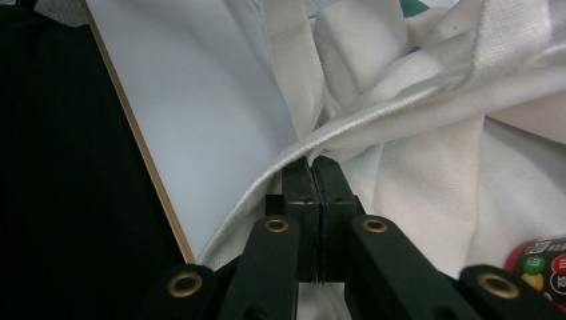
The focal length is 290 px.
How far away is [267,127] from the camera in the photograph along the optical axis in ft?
0.502

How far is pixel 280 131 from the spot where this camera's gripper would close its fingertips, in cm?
4.7

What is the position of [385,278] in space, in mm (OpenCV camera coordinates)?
(19, 22, 54)

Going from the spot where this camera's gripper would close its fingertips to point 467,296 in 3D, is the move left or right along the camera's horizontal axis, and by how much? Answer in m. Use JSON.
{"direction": "right", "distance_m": 0.026}

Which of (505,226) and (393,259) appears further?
(505,226)

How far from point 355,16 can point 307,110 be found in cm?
5.2

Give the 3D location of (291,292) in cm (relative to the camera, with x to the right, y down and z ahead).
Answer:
(0.2, 2.3, 5.0)

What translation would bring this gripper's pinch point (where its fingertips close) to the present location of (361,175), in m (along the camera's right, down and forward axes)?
(0.023, 0.000, 0.006)

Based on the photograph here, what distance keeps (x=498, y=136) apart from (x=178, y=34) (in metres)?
0.197

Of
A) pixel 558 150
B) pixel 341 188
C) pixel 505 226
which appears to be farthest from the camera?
pixel 558 150

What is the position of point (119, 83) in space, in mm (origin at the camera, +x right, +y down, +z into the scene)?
(-87, -41, 155)

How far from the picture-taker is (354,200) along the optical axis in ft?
0.257

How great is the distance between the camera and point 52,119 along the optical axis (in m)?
0.181

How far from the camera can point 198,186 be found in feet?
0.447

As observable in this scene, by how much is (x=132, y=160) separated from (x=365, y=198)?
134 mm

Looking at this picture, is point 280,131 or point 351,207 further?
point 280,131

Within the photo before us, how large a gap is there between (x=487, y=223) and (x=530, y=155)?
5.7 centimetres

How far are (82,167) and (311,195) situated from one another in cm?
15.4

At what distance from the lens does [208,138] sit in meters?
0.146

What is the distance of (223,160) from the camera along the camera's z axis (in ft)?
0.468

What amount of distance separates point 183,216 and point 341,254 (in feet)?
0.258

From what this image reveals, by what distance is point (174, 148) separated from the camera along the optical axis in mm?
142

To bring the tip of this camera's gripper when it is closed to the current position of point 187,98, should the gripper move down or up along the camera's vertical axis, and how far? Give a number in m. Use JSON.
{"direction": "up", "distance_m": 0.039}

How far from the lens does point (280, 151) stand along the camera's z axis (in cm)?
14.9

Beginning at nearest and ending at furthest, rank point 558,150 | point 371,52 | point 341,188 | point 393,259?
point 393,259, point 341,188, point 371,52, point 558,150

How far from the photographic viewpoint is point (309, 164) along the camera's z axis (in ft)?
0.343

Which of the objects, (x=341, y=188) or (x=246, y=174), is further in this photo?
(x=246, y=174)
